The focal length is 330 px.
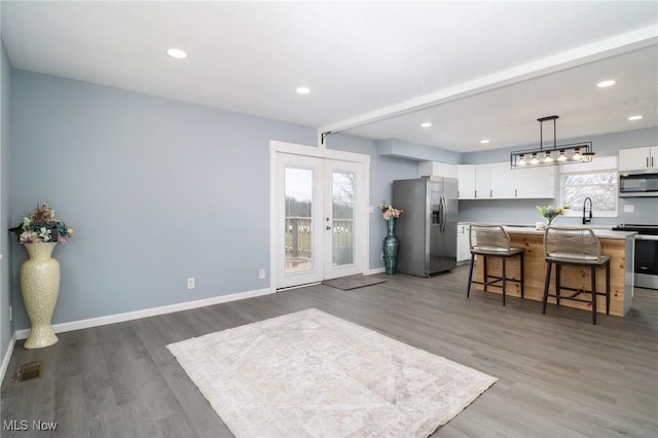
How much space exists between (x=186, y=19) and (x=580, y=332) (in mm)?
4369

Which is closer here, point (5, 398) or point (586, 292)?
point (5, 398)

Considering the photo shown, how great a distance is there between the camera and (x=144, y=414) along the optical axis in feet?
6.46

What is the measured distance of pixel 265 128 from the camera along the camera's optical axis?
4.70 meters

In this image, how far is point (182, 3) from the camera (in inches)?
82.9

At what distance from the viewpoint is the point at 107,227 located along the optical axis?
3502 mm

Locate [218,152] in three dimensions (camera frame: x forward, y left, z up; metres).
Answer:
(4.27, 1.43, 0.86)

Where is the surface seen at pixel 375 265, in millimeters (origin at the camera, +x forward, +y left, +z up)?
(6273, -889, -889)

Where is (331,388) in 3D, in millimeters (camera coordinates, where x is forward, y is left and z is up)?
(2236, -17, -1145)

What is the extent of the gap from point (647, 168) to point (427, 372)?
5.48 m

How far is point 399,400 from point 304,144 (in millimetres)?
3914

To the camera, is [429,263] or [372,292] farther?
[429,263]

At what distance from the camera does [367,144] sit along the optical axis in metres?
6.06

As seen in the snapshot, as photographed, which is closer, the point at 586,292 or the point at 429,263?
the point at 586,292

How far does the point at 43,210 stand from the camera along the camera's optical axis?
2.95 m

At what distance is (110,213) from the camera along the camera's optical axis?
3.52 m

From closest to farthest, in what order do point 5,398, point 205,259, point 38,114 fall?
point 5,398, point 38,114, point 205,259

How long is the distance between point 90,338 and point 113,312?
46 centimetres

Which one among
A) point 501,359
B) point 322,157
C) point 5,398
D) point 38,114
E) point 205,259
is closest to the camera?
point 5,398

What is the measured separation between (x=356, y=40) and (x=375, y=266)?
4407 millimetres

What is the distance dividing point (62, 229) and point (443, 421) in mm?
3432

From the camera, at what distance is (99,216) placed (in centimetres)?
345

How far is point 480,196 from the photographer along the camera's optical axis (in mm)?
7281
